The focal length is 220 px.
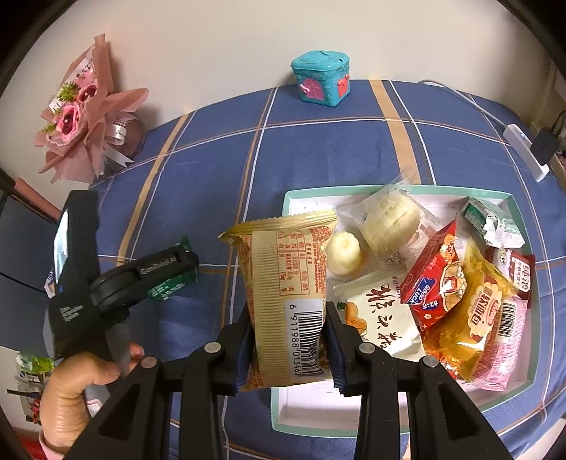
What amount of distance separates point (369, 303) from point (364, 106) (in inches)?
12.20

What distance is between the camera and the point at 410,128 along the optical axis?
246 millimetres

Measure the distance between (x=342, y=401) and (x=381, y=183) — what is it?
234mm

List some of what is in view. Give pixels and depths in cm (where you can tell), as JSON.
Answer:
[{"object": "teal toy house", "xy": [322, 80], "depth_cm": 25.1}, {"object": "barcode", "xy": [307, 341], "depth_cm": 8.8}, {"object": "red packet", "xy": [435, 283], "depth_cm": 11.5}, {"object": "pink paper bouquet", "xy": [85, 113]}, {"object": "white power strip", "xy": [524, 149]}]

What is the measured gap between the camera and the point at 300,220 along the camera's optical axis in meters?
0.097

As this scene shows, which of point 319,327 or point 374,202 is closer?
point 319,327

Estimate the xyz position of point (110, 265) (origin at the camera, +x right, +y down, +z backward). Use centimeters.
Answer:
(-31.5, 2.8, -29.5)

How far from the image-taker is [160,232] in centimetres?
28.4

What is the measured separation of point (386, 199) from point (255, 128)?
0.821ft

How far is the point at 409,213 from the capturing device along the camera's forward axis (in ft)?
0.507

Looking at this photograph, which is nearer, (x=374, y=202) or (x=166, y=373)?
(x=166, y=373)

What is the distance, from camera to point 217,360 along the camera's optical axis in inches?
2.72

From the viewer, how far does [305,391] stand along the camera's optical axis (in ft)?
0.558

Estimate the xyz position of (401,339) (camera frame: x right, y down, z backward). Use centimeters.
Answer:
(8.3, 6.5, -13.2)

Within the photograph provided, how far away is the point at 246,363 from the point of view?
0.258 ft

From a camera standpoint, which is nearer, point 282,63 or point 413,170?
point 413,170

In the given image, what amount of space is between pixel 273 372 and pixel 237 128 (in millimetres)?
364

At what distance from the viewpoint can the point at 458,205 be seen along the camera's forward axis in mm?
191
